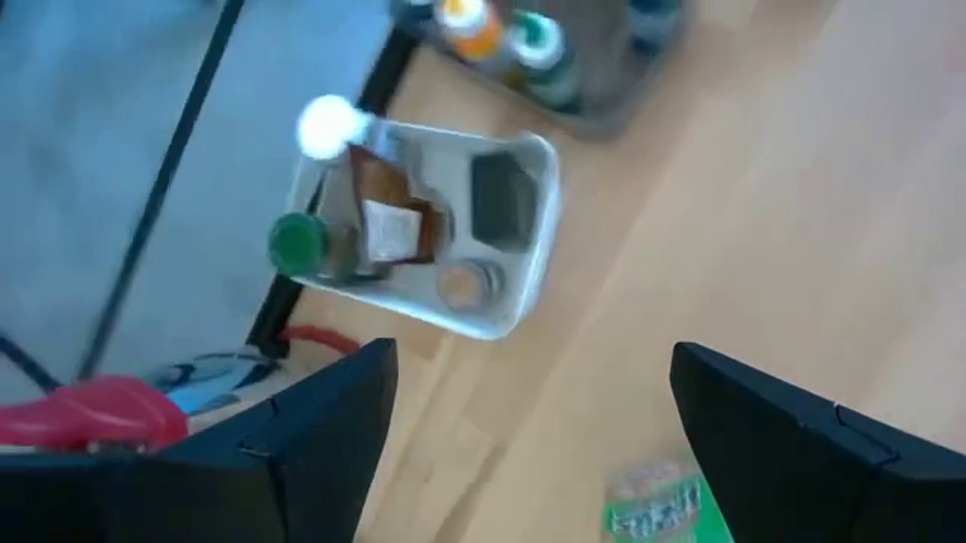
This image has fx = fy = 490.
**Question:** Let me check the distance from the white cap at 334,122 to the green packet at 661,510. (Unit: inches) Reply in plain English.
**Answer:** Taking depth into account, the white cap at 334,122 and the green packet at 661,510 are 14.2 inches apart.

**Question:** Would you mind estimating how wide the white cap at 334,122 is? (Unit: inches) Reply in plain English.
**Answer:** The white cap at 334,122 measures 1.7 inches across.

